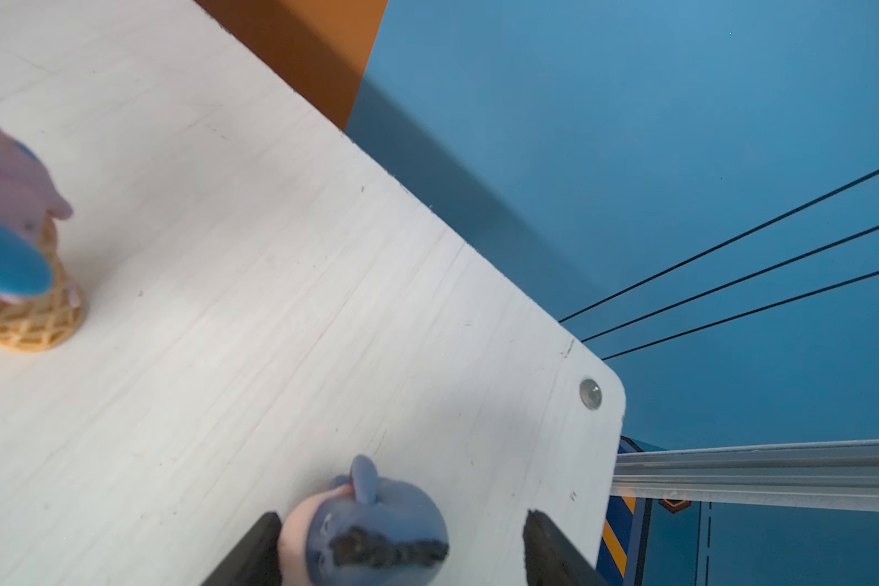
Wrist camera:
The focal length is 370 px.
Input: Determine if the white shelf board seen at column 229, row 258 is positioned left of the end effector. Return a boolean.
Output: True
Input: Moving forward 2 centimetres along where it's aimed, does the hand stay short of the white shelf board seen at column 229, row 258? Return a boolean.
Output: True
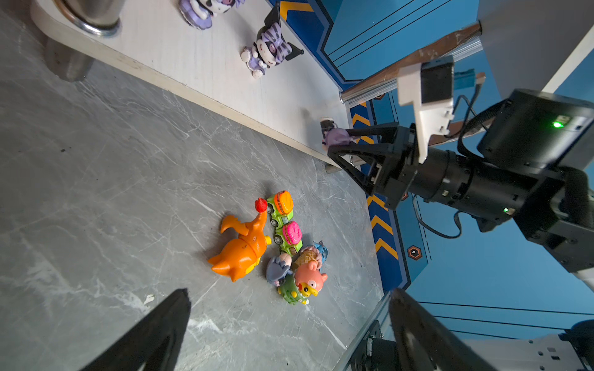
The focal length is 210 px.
Input: Determine if the orange creature seen at column 240, row 253 is positioned left of the end effector. Return a boolean.
Output: True
Input: Moving forward 14 centimetres along where it's aimed, does the hand stay short of the cone seen at column 310, row 253? Return a boolean.
Output: True
